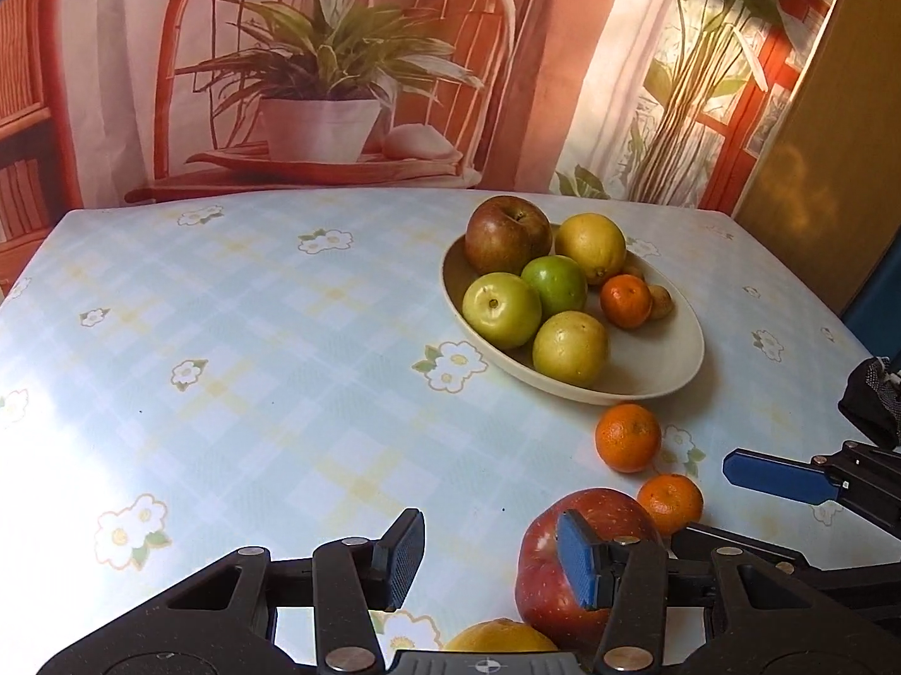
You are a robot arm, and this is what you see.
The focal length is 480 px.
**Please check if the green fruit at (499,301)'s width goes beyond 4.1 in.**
No

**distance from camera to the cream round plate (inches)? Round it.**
13

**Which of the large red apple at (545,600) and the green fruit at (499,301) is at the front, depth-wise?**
large red apple

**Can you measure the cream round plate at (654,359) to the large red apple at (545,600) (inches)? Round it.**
9

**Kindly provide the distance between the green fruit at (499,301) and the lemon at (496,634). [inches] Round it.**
7

